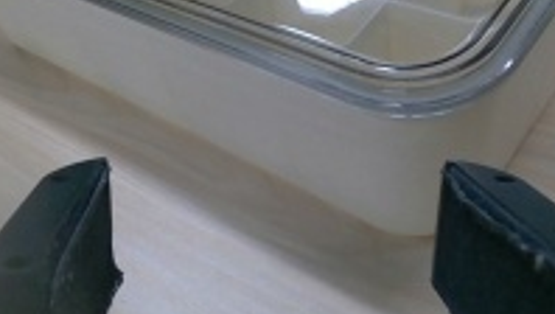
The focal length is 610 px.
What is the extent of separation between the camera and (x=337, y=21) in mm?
248

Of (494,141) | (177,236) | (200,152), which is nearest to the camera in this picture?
(494,141)

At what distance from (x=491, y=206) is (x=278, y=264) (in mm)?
140

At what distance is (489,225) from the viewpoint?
0.09 meters

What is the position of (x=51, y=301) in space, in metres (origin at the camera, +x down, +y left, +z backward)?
(0.017, 0.026, -0.068)

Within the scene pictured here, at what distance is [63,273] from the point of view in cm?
7.2

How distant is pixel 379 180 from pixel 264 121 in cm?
4.4

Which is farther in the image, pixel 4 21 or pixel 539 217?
pixel 4 21

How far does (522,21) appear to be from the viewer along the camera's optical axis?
0.16 m

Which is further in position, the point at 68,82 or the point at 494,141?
the point at 68,82

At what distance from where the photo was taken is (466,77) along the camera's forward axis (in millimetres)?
158

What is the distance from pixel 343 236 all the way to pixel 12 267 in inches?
6.54

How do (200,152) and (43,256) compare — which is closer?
(43,256)

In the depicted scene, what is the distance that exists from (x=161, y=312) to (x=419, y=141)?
0.365ft

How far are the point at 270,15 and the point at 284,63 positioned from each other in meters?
0.10

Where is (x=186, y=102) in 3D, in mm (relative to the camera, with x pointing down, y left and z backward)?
(-21, 36, -237)

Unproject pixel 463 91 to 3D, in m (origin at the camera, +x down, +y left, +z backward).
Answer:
(-0.016, -0.046, -0.157)

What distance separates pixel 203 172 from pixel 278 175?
0.123ft

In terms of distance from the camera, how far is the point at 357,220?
0.747 ft

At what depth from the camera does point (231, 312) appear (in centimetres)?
21.3

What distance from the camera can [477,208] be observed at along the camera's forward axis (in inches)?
3.57

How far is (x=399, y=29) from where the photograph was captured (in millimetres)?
230

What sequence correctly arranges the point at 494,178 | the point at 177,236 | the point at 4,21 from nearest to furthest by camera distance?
the point at 494,178, the point at 177,236, the point at 4,21
